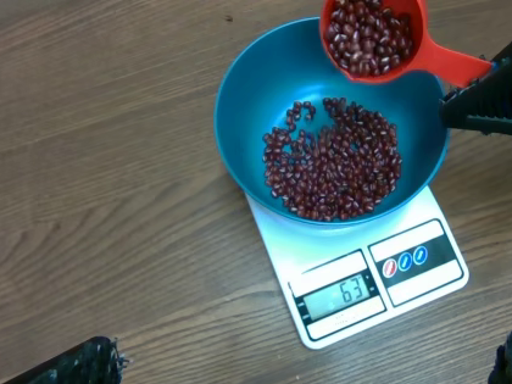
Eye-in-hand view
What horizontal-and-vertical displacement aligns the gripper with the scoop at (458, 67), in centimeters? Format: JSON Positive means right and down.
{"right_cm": 8.6, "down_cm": -5.1}

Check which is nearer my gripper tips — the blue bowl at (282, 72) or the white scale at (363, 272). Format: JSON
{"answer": "white scale"}

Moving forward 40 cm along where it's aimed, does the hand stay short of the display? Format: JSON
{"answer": false}

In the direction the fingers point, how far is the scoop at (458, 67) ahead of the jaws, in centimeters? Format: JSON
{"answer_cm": 17.6}

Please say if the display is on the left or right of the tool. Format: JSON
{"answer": "right"}

